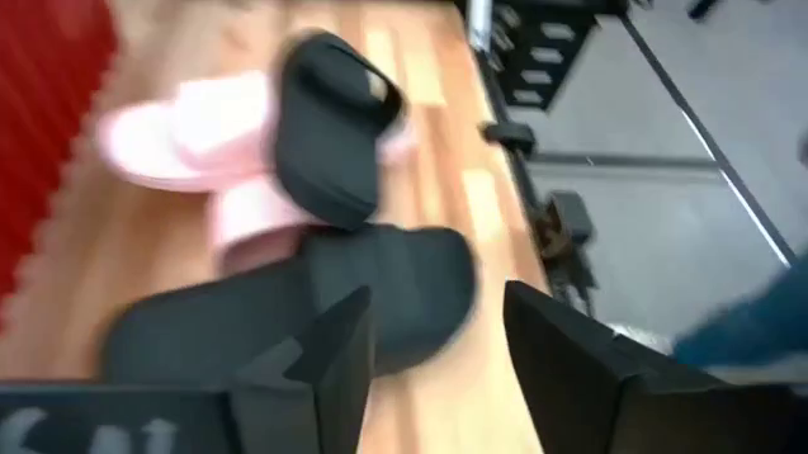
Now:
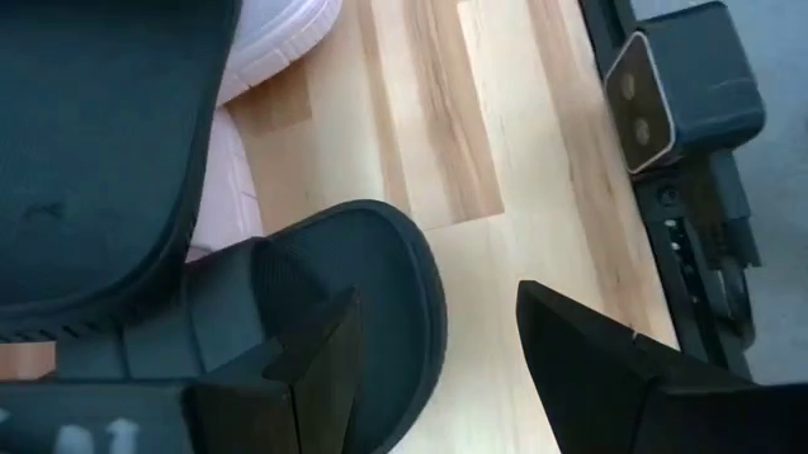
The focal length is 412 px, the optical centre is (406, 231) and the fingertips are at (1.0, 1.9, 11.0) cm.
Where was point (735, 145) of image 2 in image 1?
[583, 241]
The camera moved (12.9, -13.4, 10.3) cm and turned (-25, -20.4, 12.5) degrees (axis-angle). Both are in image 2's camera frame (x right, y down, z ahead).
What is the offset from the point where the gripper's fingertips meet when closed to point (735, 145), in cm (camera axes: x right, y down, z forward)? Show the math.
Match in image 1: (583, 241)
Lens distortion: small
Without the rotation = (583, 241) rotated by (25, 20.4, -12.5) degrees = (816, -56)
Parallax in y = -56 - 145 = -201 px
Pixels from centre = -56 - 231 = -287 px
Depth = (focal length * move down - pixels from centre * move ahead) / parallax = (412 * (-13.4) - (-287) * 10.3) / (-201) = (-5520.8 - (-2956.1)) / (-201) = -2564.7 / (-201) = 12.8 cm
Right of the camera: about 10.4 cm
Down from the camera: about -2.7 cm
Offset = (right, down, depth) - fingertips = (10.4, -2.7, 12.8) - (1.0, 1.9, 11.0) = (9.4, -4.6, 1.8) cm
Between the fingers? no
